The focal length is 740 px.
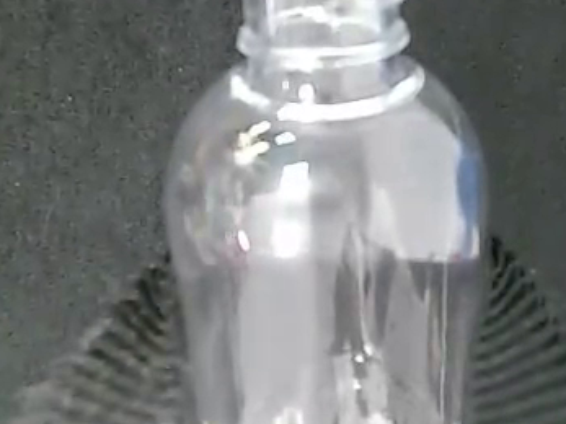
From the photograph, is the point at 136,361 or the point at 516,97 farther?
the point at 516,97

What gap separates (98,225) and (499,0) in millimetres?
121

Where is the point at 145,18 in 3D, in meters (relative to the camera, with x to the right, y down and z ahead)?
(-0.034, -0.049, 0.188)

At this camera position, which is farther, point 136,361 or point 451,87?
point 451,87

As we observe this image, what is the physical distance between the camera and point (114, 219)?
198 mm

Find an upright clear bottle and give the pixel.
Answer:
[318, 225]

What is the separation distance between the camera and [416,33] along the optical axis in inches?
7.53

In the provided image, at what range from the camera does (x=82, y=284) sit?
201 mm

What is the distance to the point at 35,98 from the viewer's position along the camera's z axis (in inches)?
7.49

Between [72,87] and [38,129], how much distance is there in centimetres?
1.4

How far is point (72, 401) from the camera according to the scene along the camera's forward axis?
9.4cm

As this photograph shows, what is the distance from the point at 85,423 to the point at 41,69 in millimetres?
119

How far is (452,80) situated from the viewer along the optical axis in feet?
0.638

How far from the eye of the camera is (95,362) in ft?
0.326

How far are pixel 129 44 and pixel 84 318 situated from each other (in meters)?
0.072

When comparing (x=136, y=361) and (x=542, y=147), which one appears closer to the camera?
(x=136, y=361)

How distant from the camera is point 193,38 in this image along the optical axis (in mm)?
189

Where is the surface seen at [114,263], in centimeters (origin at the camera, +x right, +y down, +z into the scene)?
(-4.3, 1.3, 20.1)
